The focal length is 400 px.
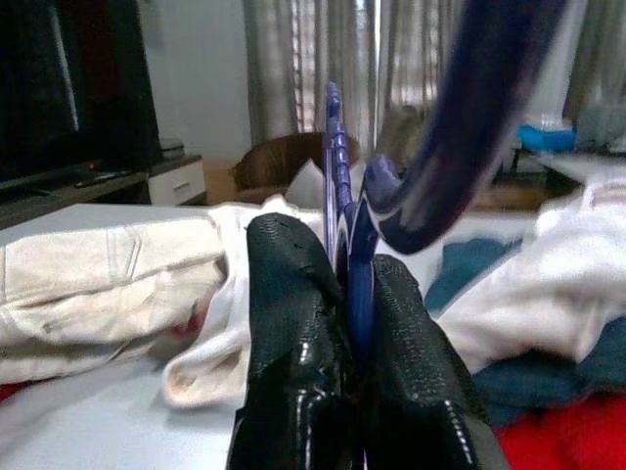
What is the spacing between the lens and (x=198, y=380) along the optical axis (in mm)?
319

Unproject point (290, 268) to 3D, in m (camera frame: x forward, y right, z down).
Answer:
(0.072, -0.004, 0.007)

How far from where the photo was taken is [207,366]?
32.2 cm

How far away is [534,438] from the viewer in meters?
0.26

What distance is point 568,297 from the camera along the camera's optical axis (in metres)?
0.27

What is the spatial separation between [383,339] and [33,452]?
0.34m

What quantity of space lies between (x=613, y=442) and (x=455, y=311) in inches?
4.82

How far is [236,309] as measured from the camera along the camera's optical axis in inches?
13.24

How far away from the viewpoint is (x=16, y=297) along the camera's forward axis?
14.57 inches

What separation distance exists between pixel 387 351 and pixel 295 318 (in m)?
0.01

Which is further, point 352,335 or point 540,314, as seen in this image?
point 540,314

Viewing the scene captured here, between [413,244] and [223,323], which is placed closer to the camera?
[413,244]

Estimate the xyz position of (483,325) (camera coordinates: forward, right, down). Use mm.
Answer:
(286, 127, 68)

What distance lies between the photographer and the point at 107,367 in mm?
365

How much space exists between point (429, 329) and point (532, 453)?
25.9cm

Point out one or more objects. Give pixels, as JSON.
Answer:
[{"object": "blue hanger", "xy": [470, 127]}]

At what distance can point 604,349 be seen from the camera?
0.867 ft
